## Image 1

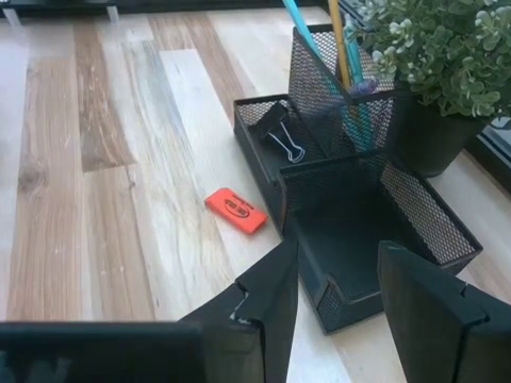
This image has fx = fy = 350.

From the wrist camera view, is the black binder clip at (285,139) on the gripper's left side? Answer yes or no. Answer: Yes.
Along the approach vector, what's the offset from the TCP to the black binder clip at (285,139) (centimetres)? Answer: 22.2 centimeters.
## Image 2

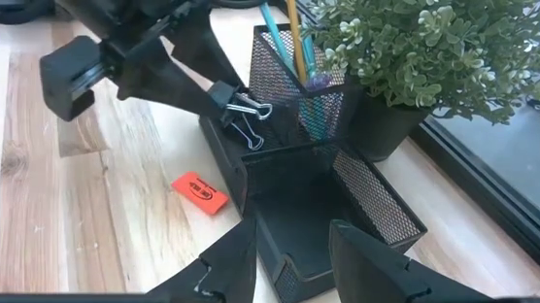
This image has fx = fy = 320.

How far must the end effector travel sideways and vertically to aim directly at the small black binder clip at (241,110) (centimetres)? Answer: 3.2 centimeters left, then 1.2 centimeters up.
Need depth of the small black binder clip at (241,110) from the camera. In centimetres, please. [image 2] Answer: 28.5 centimeters.
